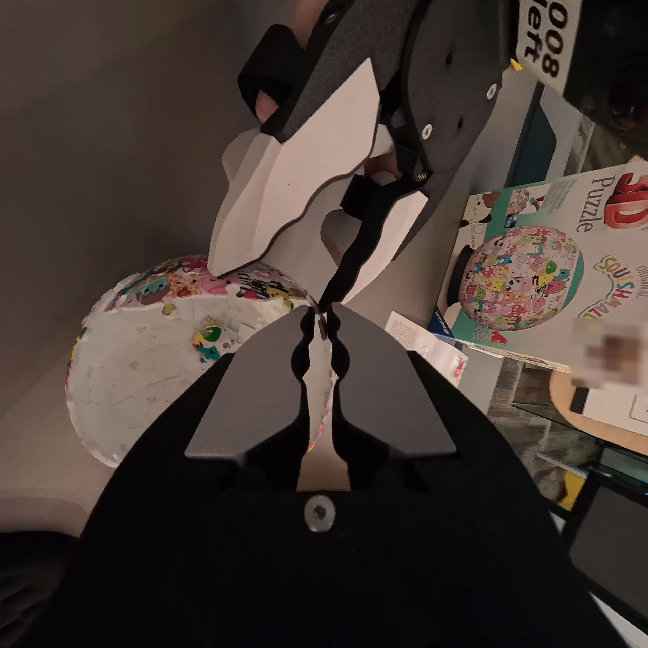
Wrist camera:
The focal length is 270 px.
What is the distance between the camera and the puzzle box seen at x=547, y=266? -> 0.278 m
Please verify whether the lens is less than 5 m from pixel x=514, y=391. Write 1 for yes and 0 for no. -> 1
